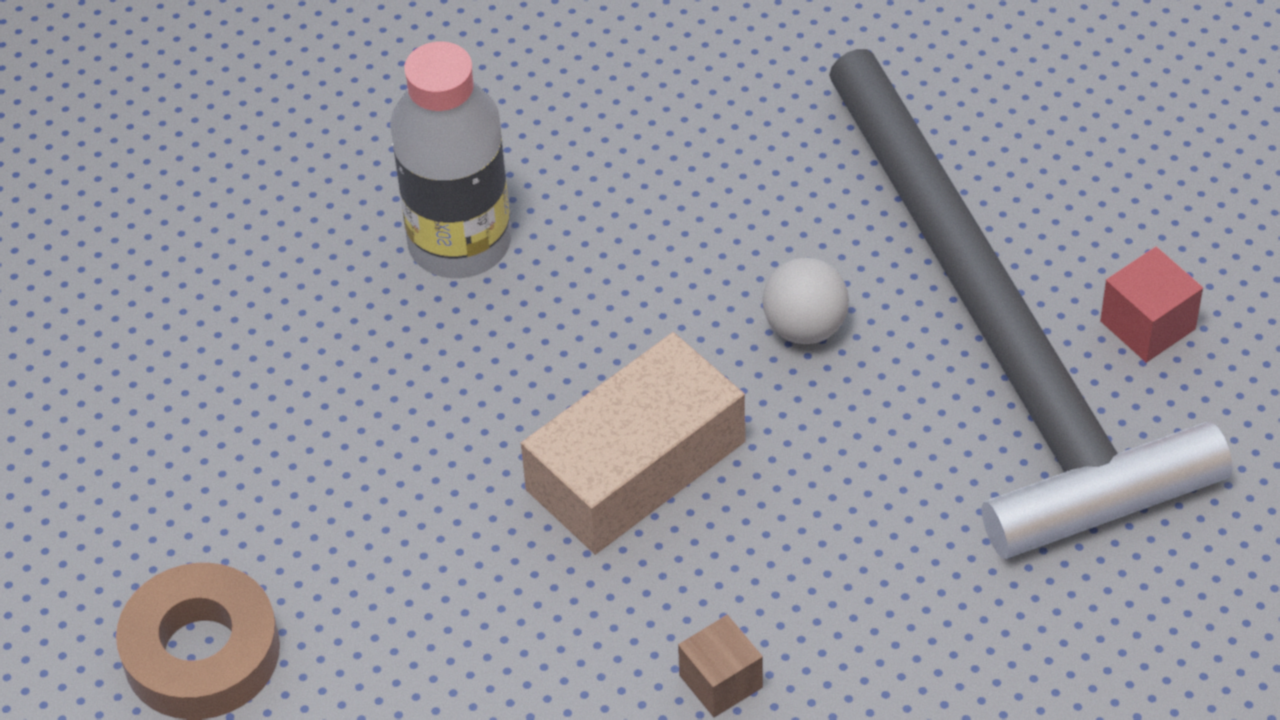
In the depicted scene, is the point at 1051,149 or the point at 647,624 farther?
the point at 1051,149

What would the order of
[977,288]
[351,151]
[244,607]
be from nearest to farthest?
[244,607] → [977,288] → [351,151]

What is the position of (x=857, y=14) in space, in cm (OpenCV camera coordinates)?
(11.0, -17.5, 158.5)

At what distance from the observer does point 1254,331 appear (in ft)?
4.780

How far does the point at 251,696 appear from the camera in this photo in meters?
1.353

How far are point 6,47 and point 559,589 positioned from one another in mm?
438

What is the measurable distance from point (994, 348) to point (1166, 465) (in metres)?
0.102

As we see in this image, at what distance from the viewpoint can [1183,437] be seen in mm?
1391

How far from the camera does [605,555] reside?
139.4 cm

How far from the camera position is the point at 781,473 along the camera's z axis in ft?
4.649

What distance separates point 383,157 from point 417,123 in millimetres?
122

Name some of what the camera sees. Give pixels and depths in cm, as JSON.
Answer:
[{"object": "bottle", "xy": [450, 165], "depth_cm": 142.5}, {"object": "cube", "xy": [720, 666], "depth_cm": 132.7}]

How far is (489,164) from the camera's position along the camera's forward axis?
1.439 meters

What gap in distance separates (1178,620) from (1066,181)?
0.826 ft

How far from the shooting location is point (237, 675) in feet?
4.396

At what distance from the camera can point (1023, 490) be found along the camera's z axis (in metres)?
1.378

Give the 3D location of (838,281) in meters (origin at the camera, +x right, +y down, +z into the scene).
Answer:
(0.091, -0.036, 1.441)

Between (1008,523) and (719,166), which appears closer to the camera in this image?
(1008,523)
